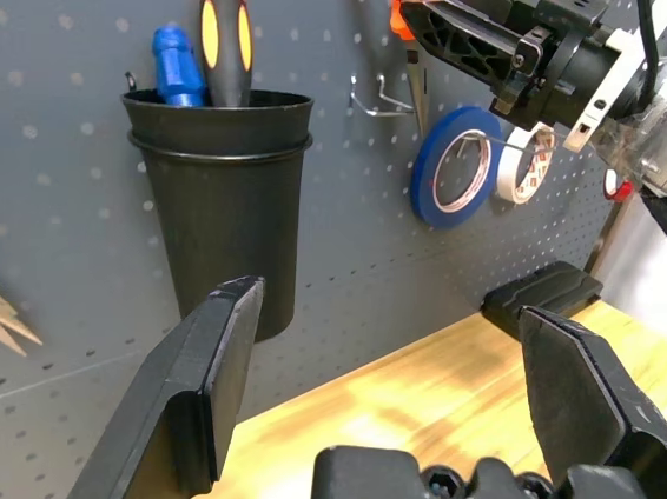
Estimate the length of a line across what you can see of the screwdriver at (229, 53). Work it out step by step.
Real size ≈ 2.3 cm
Endpoints: (203, 53), (252, 53)
Apparent size = 252 - 203 = 49 px
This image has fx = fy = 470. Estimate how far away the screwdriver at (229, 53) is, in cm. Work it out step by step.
Depth = focal length · real size / apparent size = 470 · 2.3 / 49 = 22.1 cm
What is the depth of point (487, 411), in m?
0.500
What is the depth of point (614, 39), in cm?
22.0
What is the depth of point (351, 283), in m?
0.425
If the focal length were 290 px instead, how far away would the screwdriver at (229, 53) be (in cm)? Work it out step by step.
Depth = focal length · real size / apparent size = 290 · 2.3 / 49 = 13.6 cm
